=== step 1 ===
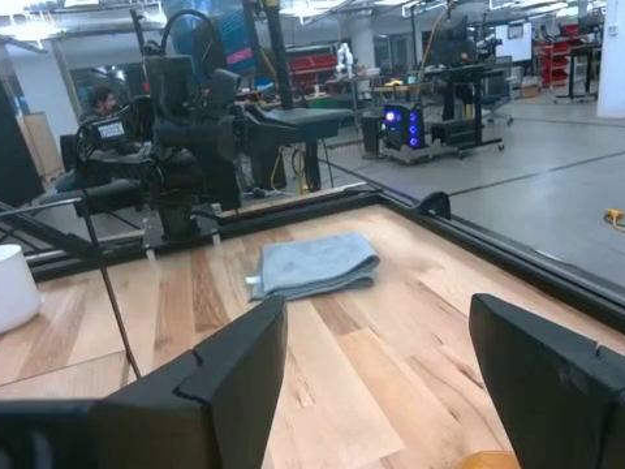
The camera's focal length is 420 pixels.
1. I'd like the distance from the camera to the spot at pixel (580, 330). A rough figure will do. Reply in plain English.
The depth of the spot at pixel (580, 330) is 0.37m.
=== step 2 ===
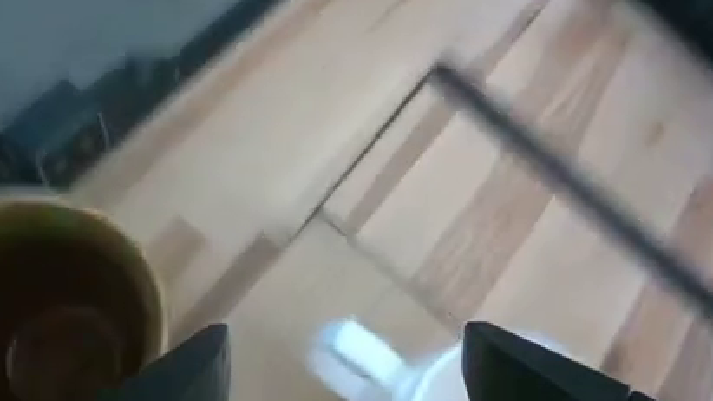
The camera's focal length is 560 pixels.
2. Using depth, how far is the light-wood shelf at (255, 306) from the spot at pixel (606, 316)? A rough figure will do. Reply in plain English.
The spot at pixel (606, 316) lies at a distance from the light-wood shelf at (255, 306) of about 0.26m.
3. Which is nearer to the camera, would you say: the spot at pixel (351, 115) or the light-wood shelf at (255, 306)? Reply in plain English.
When the spot at pixel (351, 115) and the light-wood shelf at (255, 306) are compared by distance to the camera, the closer is the light-wood shelf at (255, 306).
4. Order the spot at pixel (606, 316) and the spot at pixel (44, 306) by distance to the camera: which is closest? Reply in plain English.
In this photo, of the spot at pixel (606, 316) and the spot at pixel (44, 306), the one closer to the camera is the spot at pixel (44, 306).
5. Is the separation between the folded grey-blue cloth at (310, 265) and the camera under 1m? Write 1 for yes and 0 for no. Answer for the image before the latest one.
1
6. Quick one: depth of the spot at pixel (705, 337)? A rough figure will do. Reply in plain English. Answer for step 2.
Looking through the camera, the spot at pixel (705, 337) is about 0.42m away.
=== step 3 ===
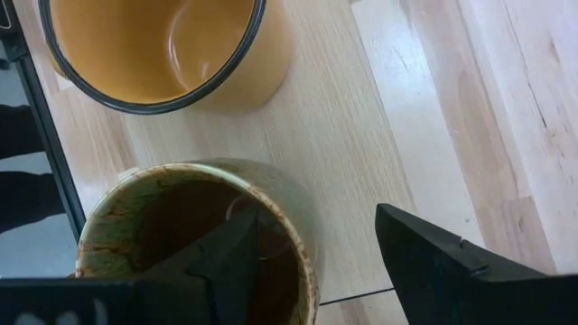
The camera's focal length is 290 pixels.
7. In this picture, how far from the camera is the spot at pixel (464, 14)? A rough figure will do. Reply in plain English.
The spot at pixel (464, 14) lies at roughly 0.23m from the camera.
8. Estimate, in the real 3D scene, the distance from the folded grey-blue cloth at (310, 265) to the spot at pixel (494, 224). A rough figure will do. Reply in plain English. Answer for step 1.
The vector from the folded grey-blue cloth at (310, 265) to the spot at pixel (494, 224) has a length of 2.59m.
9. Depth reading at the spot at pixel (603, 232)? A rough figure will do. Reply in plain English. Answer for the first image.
From where the picture was taken, the spot at pixel (603, 232) is about 2.45m away.
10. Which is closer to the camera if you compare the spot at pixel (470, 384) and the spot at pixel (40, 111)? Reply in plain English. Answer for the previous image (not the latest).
Depth-wise, of the spot at pixel (470, 384) and the spot at pixel (40, 111), the nearer is the spot at pixel (470, 384).
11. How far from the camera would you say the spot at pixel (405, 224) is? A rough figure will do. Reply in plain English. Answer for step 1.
The spot at pixel (405, 224) sits 0.68m from the camera.
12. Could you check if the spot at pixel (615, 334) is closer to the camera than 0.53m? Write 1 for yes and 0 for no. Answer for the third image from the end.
1
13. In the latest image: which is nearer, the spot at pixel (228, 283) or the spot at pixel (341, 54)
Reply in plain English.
Comparing the spot at pixel (228, 283) with the spot at pixel (341, 54), the nearer to the camera is the spot at pixel (228, 283).
